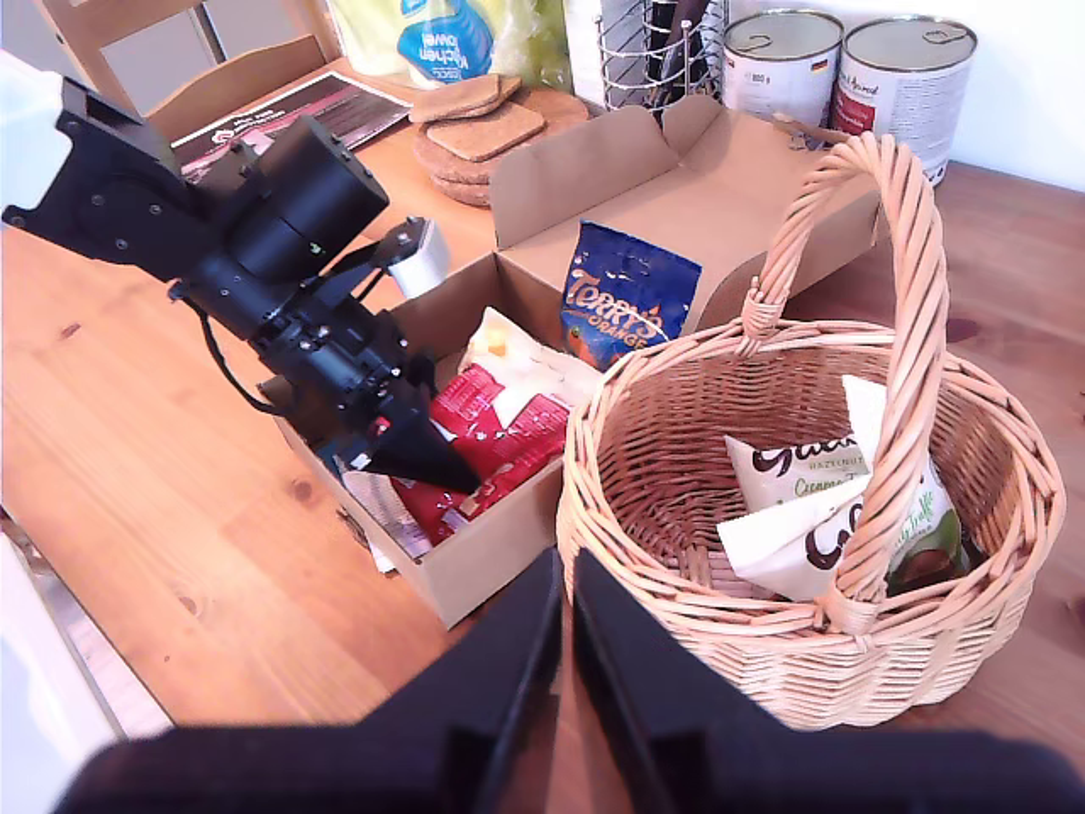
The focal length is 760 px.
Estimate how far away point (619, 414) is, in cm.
39.2
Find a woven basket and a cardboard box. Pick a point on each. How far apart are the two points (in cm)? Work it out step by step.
Woven basket: at (853, 657), depth ≈ 29.3 cm
Cardboard box: at (702, 187), depth ≈ 63.6 cm
Offset in the image plane ≈ 27.9 cm
Depth offset = 63.6 - 29.3 = 34.3 cm
Straight-line distance = √(offset in the image plane² + depth offset²) = √(27.9² + 34.3²) = 44.2 cm
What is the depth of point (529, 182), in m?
0.592
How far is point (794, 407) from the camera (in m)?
0.424
